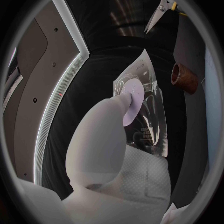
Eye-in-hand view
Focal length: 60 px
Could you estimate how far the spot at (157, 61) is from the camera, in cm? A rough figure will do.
66 cm
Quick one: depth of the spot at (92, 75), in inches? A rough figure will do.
38 in
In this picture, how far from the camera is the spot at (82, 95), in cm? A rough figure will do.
87 cm
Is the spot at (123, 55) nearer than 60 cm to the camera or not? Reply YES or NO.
NO
